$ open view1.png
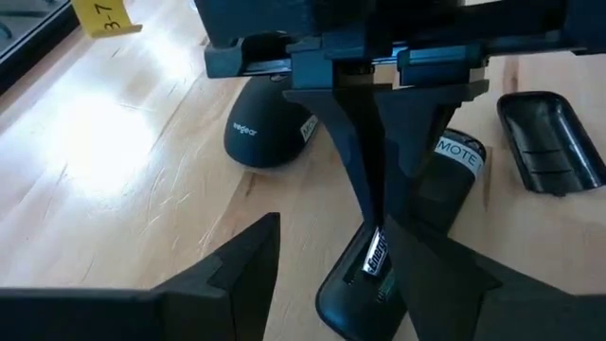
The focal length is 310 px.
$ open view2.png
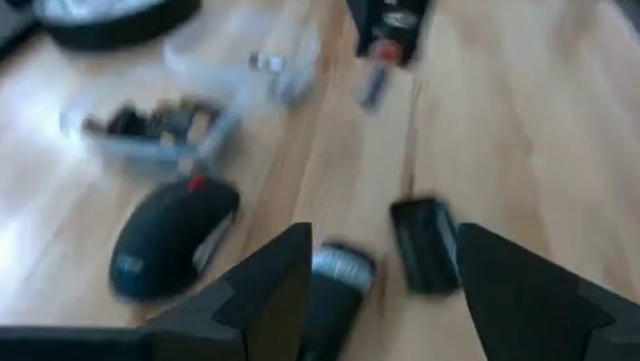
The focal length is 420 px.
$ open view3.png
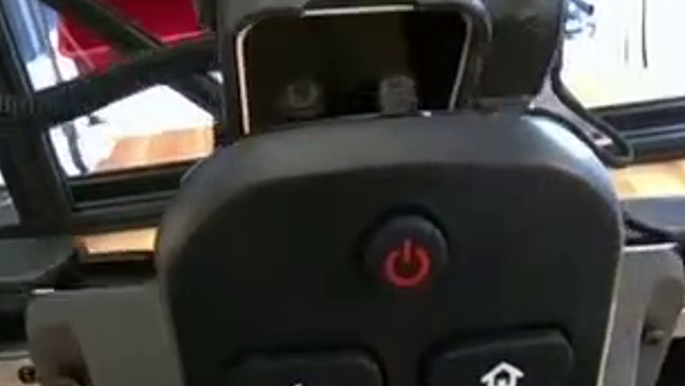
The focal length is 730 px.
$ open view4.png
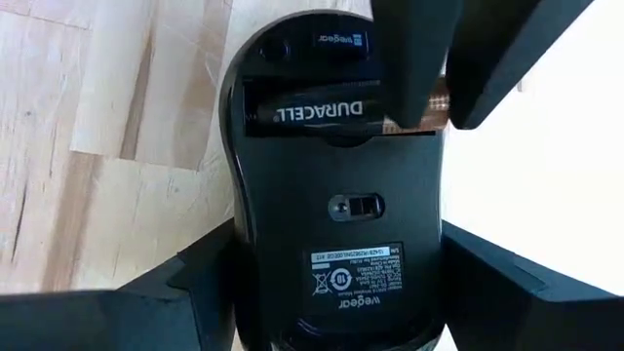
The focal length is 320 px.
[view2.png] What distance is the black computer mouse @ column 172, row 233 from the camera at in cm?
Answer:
It's roughly 27.6 centimetres from the lens.
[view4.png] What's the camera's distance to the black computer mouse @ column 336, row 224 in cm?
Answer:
Around 7.6 centimetres.
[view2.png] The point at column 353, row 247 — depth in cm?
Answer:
That's 27.0 centimetres.
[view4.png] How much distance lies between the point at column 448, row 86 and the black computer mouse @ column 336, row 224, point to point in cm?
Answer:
It's about 4.2 centimetres.
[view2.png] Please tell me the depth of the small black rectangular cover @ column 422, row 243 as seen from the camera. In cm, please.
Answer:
Its depth is about 27.2 centimetres.
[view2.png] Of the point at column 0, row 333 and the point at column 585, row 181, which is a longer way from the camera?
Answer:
The point at column 585, row 181 is deeper.
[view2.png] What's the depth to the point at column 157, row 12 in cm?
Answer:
Approximately 51.6 centimetres.
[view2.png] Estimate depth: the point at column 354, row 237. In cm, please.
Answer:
That's 29.7 centimetres.
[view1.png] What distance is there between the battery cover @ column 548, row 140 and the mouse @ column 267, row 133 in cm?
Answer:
Straight line: 17.4 centimetres.
